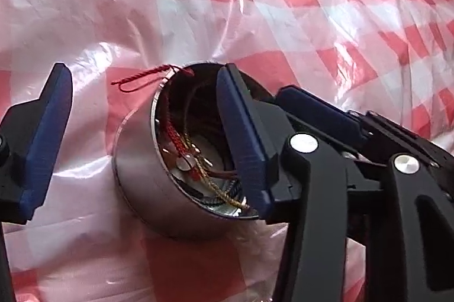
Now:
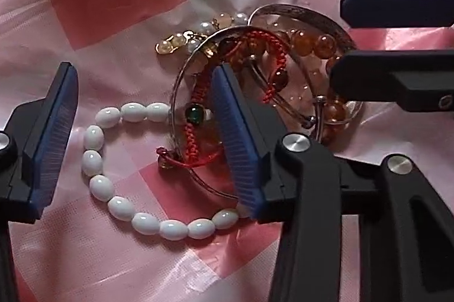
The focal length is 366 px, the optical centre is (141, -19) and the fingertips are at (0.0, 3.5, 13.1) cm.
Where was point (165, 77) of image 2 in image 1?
out of view
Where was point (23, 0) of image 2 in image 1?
[132, 286]
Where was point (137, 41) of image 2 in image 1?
out of view
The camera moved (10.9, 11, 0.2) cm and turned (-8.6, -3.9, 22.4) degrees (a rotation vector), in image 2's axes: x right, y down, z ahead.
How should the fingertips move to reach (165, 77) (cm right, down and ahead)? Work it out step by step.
In image 1: out of view, so can't triangulate
Depth by eye: about 14.5 cm
Right of the camera = (x - centre x) * depth / focal length = (165 - 141) * 14.5 / 366 = 1.0 cm
Down from the camera = (y - centre y) * depth / focal length = (77 - (-19)) * 14.5 / 366 = 3.8 cm
Offset = (right, down, depth) - fingertips = (1.0, 3.8, 14.5) - (0.0, 3.5, 13.1) = (1.0, 0.3, 1.4) cm
Would closing now pinch that exact spot? maybe
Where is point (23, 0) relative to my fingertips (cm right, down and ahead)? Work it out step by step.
In image 1: (132, 286)
Lens distortion: too large to triangulate
Depth by eye: about 15.4 cm
Right of the camera: about -5.2 cm
Down from the camera: about 0.9 cm
Offset = (right, down, depth) - fingertips = (-5.2, 0.9, 15.4) - (0.0, 3.5, 13.1) = (-5.2, -2.6, 2.3) cm
Would closing now pinch that exact spot? no
